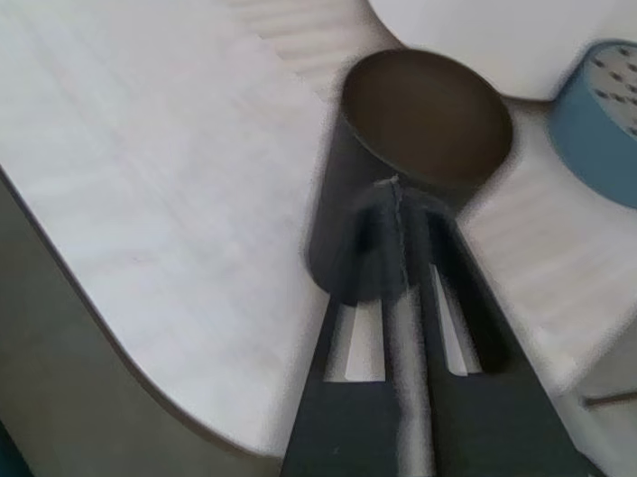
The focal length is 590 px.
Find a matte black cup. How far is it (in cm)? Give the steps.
Pixel: (423, 126)
Endpoints: (326, 161), (472, 197)
Apparent size = √((472 - 326)² + (197 - 161)²) = 150 px
Actual size ≈ 6.5 cm
Distance from the camera = focal length · actual size / apparent size = 590 · 6.5 / 150 = 25.6 cm
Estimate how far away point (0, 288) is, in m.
1.174
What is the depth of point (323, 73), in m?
0.435
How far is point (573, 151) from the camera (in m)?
0.418
